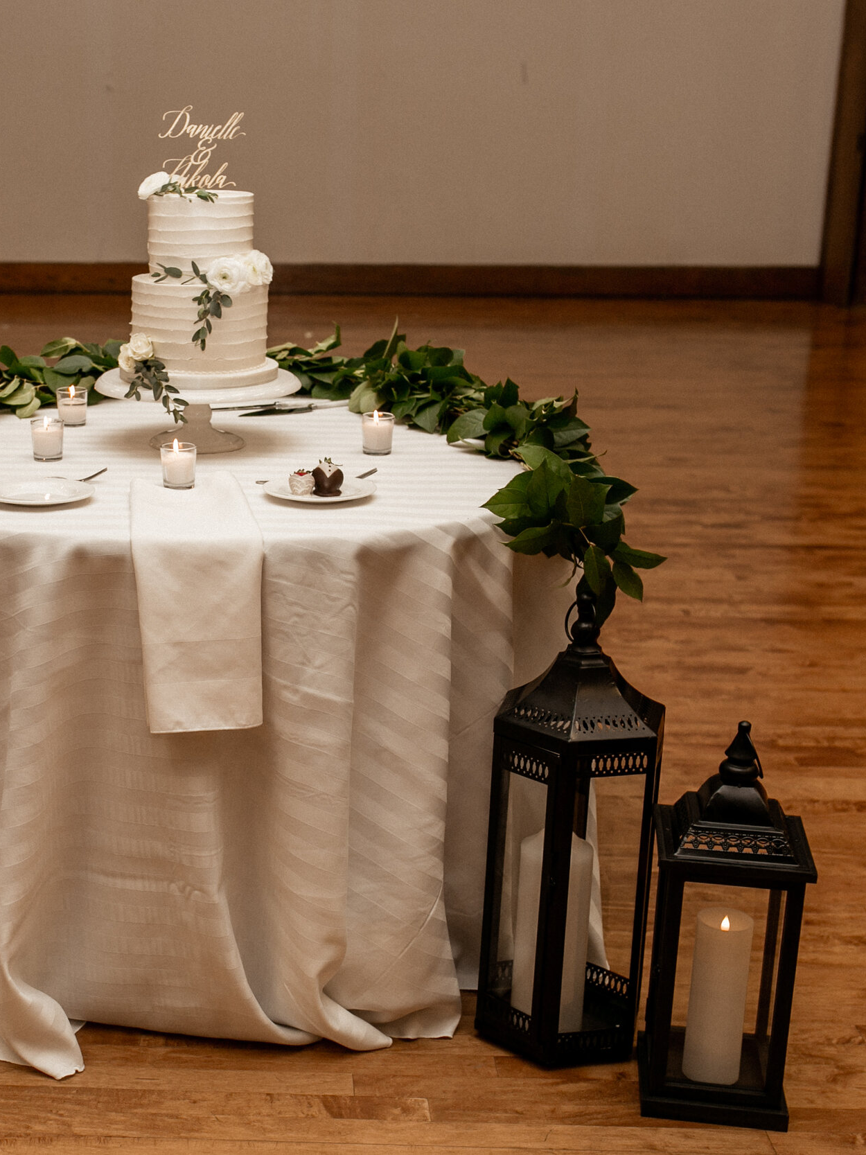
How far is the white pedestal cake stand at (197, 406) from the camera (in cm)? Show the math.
Opposite edges: (95, 385), (299, 389)
True size: about 31.2 cm
Size in the image = sqrt((299 - 95)^2 + (389 - 385)^2) = 204 px
Focal length: about 1520 px
Depth = focal length * true size / size in the image = 1520 * 31.2 / 204 = 232.5 cm
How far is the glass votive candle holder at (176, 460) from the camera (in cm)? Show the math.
Opposite edges: (177, 438), (177, 488)
True size: about 6.8 cm
Size in the image = 488 - 438 = 50 px
Depth = focal length * true size / size in the image = 1520 * 6.8 / 50 = 206.7 cm
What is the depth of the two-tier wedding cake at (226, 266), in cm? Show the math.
Opposite edges: (170, 172), (183, 388)
True size: about 31.0 cm
Size in the image = sqrt((183 - 170)^2 + (388 - 172)^2) = 216 px
Depth = focal length * true size / size in the image = 1520 * 31.0 / 216 = 218.1 cm
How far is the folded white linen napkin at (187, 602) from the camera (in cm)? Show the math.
Opposite edges: (197, 475), (221, 729)
True size: about 30.5 cm
Size in the image = sqrt((221 - 197)^2 + (729 - 475)^2) = 255 px
Depth = focal length * true size / size in the image = 1520 * 30.5 / 255 = 181.8 cm
